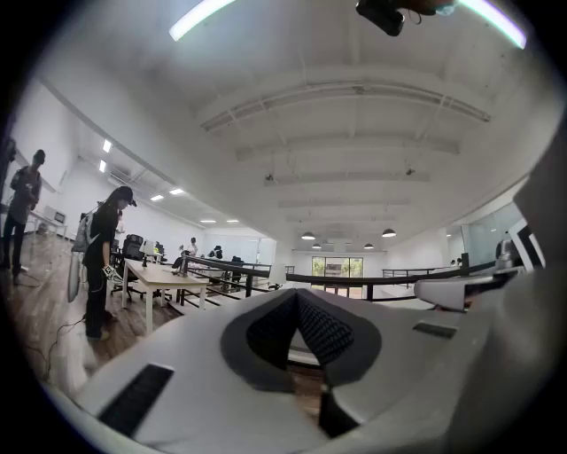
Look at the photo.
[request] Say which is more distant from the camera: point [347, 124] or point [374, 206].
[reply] point [374, 206]
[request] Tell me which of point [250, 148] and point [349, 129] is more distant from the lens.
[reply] point [250, 148]
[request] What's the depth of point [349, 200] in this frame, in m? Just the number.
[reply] 4.52
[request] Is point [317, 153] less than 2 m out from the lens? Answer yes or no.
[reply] no
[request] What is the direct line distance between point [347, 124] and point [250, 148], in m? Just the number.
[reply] 2.09
